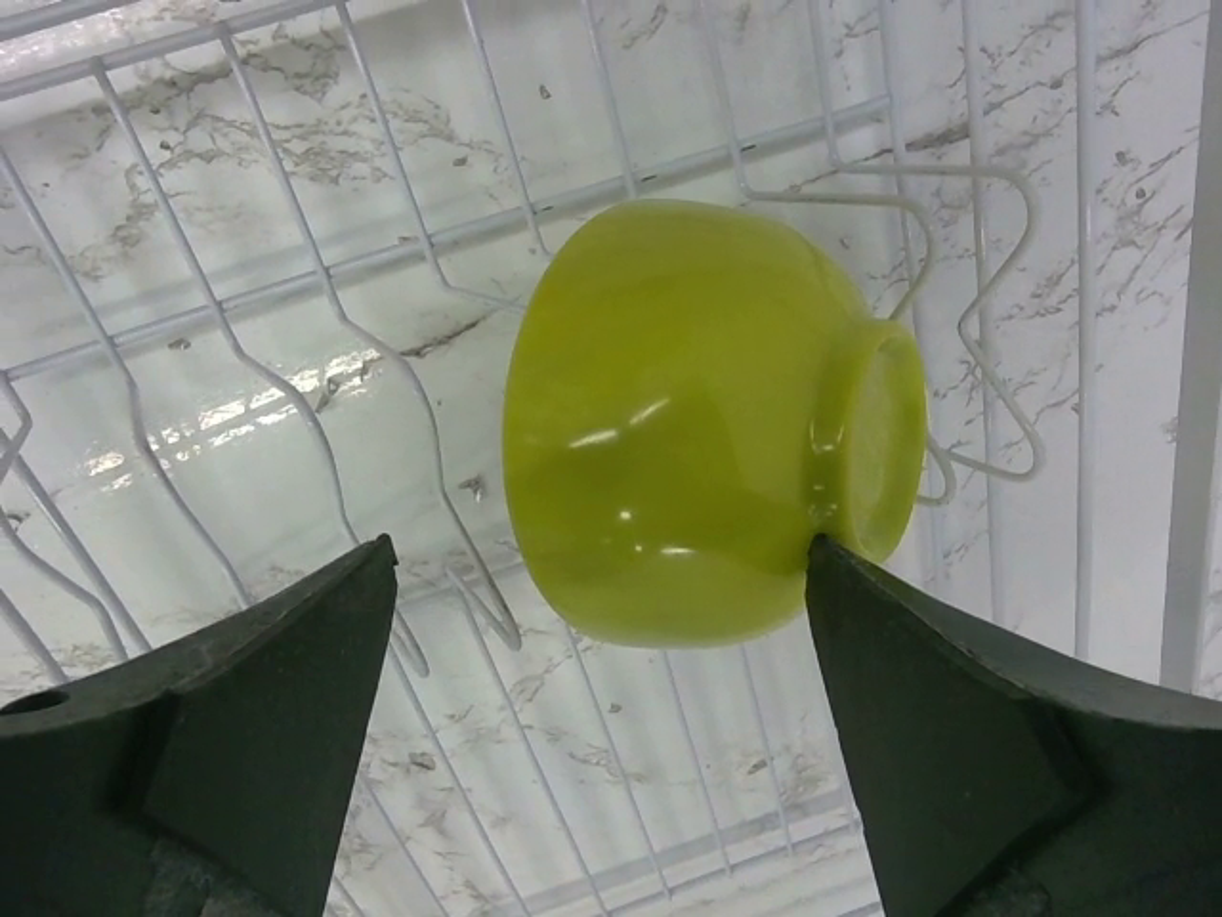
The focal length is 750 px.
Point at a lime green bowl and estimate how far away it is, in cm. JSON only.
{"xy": [715, 409], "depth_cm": 13.5}
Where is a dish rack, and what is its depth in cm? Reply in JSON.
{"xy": [291, 211], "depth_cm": 21.8}
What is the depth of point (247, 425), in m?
0.24
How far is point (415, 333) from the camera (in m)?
0.24
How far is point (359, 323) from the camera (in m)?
0.23
